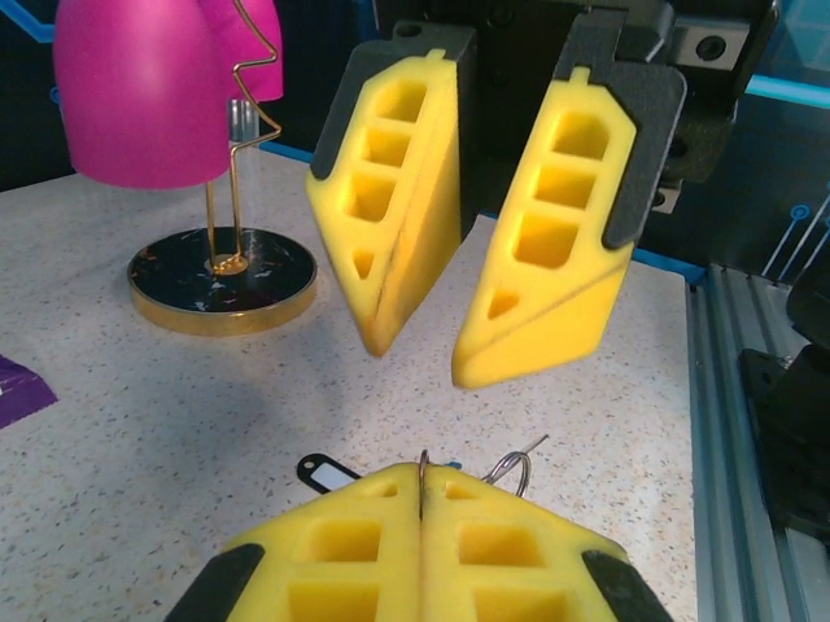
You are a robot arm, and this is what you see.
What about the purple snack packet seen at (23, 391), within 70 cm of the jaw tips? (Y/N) Y
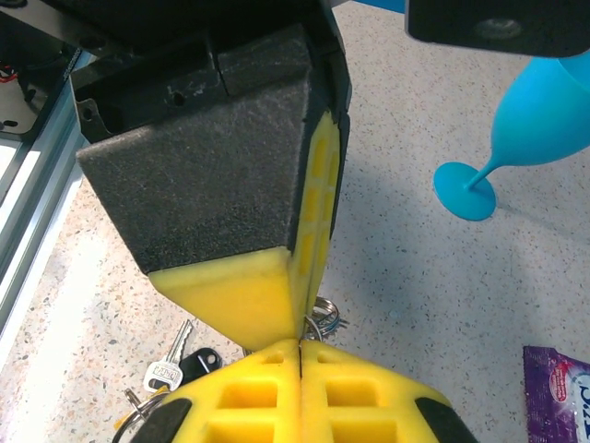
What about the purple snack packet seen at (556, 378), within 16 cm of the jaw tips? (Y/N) N
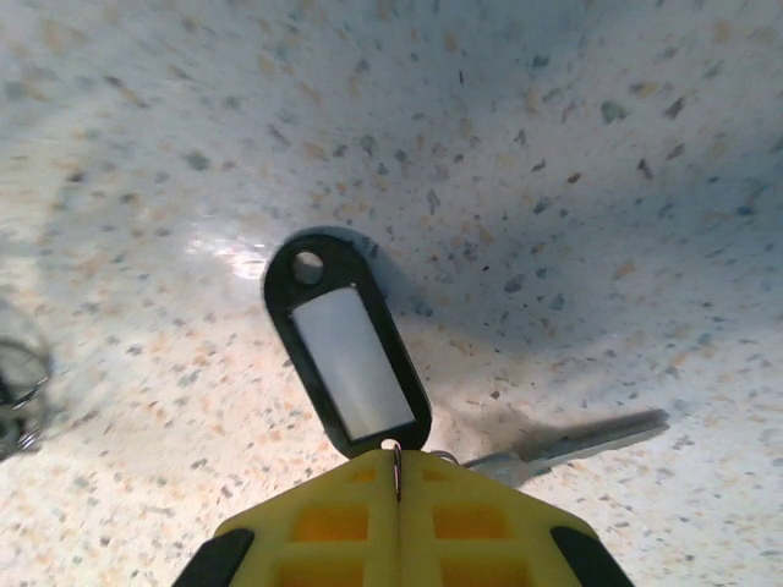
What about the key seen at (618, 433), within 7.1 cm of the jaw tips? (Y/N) Y
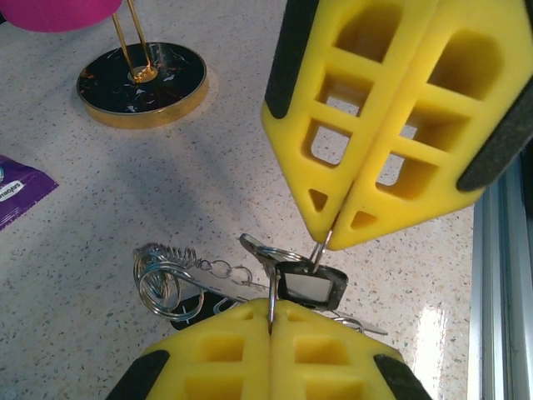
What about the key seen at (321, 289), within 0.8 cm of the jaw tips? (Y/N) N
